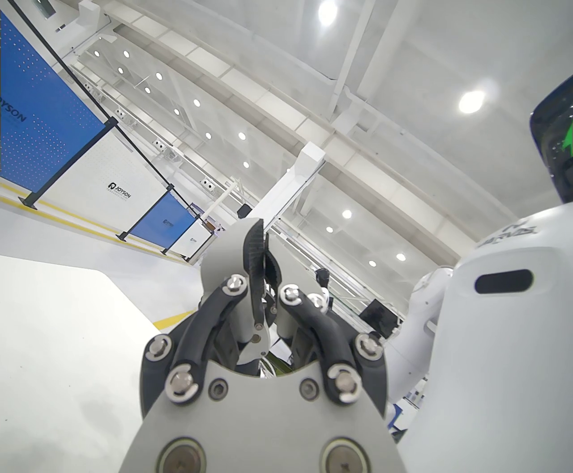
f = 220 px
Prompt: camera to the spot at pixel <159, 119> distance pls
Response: Somewhere near 6.58 metres.

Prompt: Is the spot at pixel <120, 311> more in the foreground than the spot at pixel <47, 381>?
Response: no

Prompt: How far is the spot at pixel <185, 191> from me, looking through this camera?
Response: Approximately 6.67 metres.

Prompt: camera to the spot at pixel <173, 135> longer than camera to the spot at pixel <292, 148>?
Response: yes

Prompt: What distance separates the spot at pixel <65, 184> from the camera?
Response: Roughly 2.06 metres.

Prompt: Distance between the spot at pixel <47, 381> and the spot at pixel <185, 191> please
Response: I get 7.03 metres.

